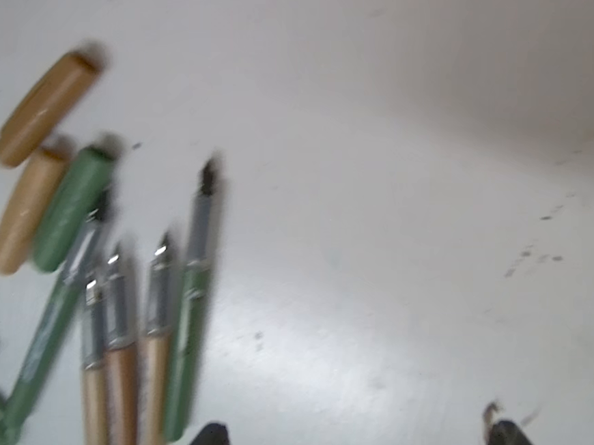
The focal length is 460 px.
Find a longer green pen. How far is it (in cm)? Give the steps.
Pixel: (194, 294)
Endpoints: (171, 442), (214, 166)
Apparent size = sqrt((214 - 171)^2 + (442 - 166)^2) = 279 px
True size ≈ 12.1 cm
Distance from the camera = focal length * true size / apparent size = 460 * 12.1 / 279 = 19.9 cm
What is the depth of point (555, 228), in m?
0.19
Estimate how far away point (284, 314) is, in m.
0.20
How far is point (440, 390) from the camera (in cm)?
20.2
